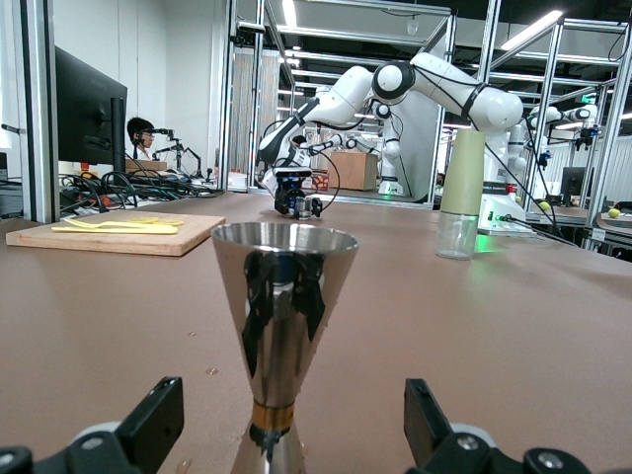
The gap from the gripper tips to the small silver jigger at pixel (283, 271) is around 7.8 centimetres.
